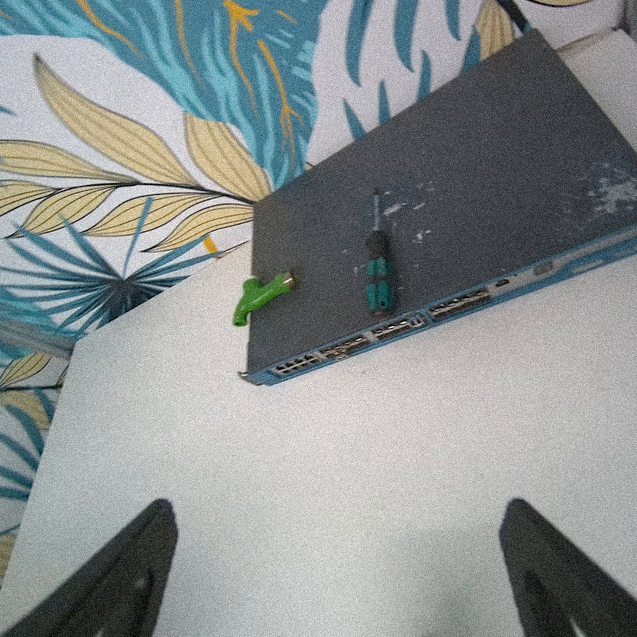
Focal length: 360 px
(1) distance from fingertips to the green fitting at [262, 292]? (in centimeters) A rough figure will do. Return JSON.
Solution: {"value_cm": 39}
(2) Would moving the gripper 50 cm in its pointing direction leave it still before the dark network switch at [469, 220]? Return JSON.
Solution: {"value": false}
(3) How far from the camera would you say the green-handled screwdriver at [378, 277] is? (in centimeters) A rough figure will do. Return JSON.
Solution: {"value_cm": 36}
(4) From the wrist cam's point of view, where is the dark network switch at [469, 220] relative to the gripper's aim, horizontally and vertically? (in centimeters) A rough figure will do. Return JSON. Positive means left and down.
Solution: {"left_cm": -13, "down_cm": 0}
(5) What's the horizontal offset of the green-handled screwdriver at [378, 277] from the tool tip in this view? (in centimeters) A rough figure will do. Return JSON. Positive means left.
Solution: {"left_cm": -4}
